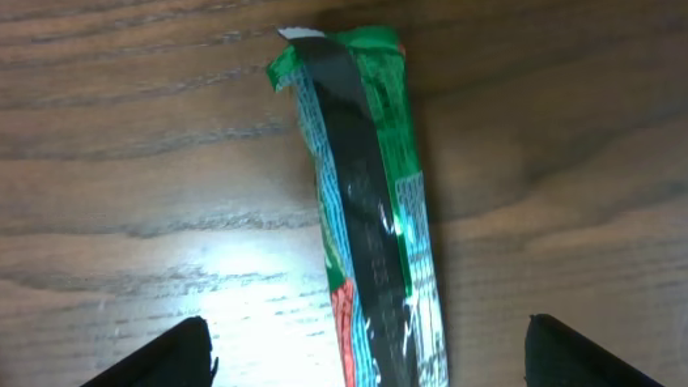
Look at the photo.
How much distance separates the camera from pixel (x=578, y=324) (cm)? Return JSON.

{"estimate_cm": 13.6}

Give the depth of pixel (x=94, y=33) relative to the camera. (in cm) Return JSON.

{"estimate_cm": 12.3}

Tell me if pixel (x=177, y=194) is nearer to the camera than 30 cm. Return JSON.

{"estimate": true}

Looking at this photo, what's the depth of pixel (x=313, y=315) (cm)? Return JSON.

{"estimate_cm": 14.2}

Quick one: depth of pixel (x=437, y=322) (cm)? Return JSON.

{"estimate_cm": 11.9}

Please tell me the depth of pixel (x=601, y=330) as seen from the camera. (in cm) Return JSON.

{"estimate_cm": 13.6}

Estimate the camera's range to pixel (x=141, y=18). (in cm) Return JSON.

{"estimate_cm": 12.1}

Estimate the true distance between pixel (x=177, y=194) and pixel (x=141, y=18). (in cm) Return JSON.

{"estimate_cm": 5.1}

